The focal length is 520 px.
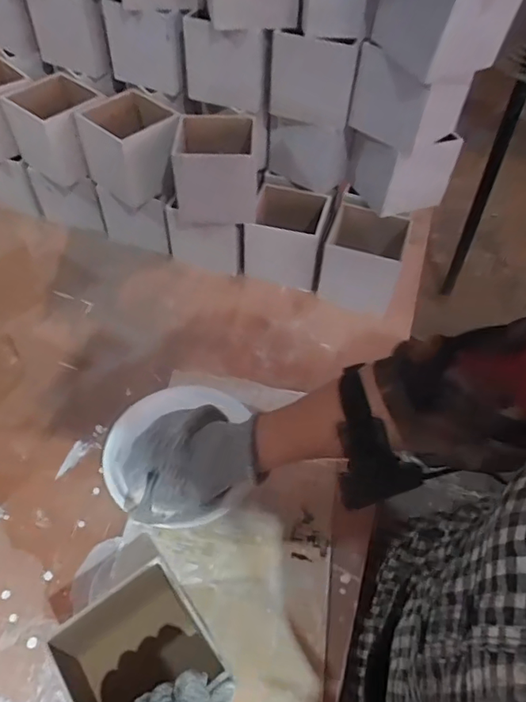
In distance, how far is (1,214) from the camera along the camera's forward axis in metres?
0.916

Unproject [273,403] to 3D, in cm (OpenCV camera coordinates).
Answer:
(1.4, 7.0, 68.6)

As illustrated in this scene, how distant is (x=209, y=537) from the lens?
57.5 centimetres

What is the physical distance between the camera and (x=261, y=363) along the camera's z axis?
0.727 m

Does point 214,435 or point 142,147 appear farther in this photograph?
point 142,147

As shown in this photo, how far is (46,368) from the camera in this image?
0.717 meters

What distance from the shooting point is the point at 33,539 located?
1.891ft

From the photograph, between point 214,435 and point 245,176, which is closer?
point 214,435

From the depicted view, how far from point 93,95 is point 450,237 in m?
1.432

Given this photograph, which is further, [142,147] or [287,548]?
[142,147]

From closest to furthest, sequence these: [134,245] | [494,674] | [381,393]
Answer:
[494,674] < [381,393] < [134,245]

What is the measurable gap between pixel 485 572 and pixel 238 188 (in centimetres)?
58.3

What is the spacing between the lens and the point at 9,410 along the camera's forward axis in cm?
66.5

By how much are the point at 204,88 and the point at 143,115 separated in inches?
3.99

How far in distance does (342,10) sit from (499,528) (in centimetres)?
65.9

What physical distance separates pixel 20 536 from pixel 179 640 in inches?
8.60

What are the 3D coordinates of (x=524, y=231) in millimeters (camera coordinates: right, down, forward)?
(930, -425, 1837)

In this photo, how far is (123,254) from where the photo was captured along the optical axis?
0.879m

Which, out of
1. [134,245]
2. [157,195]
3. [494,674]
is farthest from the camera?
[134,245]

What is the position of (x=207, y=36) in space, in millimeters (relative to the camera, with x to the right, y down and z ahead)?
(-74, -418, 685)

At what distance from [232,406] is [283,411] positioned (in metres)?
0.208

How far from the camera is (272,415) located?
1.423 ft

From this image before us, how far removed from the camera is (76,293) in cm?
80.8
